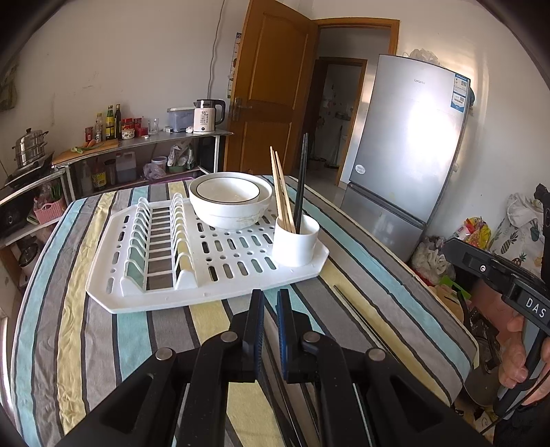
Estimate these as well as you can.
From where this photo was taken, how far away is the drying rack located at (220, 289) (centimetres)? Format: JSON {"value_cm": 27.4}
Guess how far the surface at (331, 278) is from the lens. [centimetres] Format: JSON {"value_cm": 33.8}
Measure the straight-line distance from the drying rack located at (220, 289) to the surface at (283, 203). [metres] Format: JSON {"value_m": 0.167}
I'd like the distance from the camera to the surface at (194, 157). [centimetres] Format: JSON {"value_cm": 155.4}
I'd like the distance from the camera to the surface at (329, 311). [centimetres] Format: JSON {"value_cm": 28.1}
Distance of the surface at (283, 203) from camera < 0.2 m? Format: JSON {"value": false}
